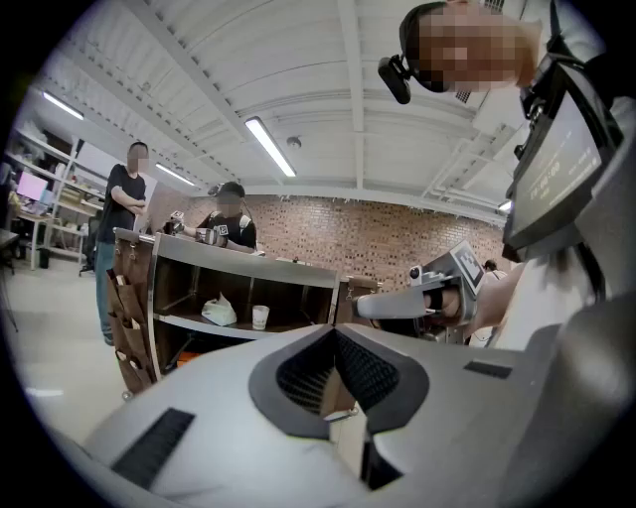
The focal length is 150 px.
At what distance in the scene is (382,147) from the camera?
1.668m

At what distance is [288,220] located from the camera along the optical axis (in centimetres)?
246.5

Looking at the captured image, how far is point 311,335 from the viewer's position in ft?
0.288

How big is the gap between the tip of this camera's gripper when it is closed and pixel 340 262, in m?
2.172

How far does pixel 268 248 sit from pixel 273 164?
1.417 meters

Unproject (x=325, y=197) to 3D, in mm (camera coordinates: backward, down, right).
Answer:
(-2436, -923, 58)

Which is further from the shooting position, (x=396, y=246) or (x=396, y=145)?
(x=396, y=246)

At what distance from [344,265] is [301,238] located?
0.803 meters

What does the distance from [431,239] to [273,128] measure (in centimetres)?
281.8

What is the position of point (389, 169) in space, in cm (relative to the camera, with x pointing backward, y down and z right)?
(-204.0, -129.9, 104.0)

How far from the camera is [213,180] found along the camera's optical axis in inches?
103.33

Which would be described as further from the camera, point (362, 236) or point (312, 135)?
point (362, 236)

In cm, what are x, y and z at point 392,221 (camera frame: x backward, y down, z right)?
(-221.3, -48.7, 110.3)

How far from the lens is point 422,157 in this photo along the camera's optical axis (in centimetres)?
161.7

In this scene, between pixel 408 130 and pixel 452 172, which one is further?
pixel 452 172

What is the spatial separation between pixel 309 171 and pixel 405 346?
2.774 metres

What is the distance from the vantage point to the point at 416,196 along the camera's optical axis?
2.210 m

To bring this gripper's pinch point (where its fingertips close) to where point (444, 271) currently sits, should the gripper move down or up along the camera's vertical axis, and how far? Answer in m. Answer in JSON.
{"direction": "up", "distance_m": 0.029}

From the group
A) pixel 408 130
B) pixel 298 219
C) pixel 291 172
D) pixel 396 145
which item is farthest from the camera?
pixel 298 219

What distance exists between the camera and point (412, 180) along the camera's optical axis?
212.8cm

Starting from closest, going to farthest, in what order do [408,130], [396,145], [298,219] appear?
1. [408,130]
2. [396,145]
3. [298,219]

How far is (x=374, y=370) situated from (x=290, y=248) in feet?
7.875

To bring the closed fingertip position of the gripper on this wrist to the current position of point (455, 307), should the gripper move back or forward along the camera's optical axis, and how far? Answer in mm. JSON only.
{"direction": "forward", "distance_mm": 24}

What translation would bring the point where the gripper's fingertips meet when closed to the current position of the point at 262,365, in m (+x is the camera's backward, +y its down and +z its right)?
(0.054, -0.002, -0.035)

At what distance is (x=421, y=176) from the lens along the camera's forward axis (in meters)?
1.975

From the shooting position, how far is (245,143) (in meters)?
1.785

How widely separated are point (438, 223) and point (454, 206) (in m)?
0.520
